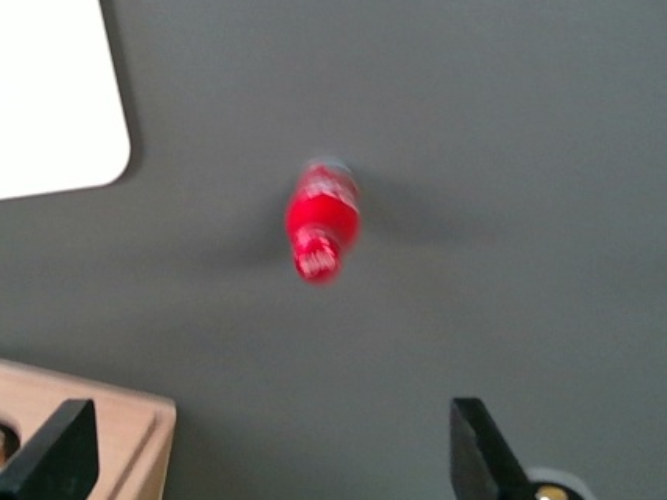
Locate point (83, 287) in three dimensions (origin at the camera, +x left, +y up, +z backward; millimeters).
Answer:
(231, -34, -546)

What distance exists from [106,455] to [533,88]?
1.507 ft

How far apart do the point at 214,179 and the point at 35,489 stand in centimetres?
42.0

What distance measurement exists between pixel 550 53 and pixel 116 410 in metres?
0.49

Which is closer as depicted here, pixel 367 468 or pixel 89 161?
pixel 89 161

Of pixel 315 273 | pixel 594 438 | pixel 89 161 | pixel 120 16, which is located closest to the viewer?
pixel 315 273

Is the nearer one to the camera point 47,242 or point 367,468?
point 47,242

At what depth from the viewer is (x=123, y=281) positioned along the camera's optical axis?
0.54 meters

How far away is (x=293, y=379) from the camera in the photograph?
575mm

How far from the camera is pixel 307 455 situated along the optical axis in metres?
0.60

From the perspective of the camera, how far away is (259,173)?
20.18 inches

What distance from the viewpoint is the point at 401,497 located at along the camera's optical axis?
0.62m

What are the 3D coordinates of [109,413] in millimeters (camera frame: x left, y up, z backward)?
(203, -148, -546)

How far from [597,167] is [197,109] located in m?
0.34

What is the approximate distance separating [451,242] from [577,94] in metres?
0.16

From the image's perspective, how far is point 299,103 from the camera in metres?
0.49

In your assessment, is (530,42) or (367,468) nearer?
(530,42)

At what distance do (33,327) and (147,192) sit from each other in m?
0.18

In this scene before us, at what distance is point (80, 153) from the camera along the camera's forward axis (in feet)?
1.65

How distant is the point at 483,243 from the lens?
1.753ft

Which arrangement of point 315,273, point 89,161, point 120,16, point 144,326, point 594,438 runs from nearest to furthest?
point 315,273, point 120,16, point 89,161, point 144,326, point 594,438

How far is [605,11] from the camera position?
1.546 feet

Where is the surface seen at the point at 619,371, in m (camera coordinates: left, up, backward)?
(-0.263, -0.111, -0.574)
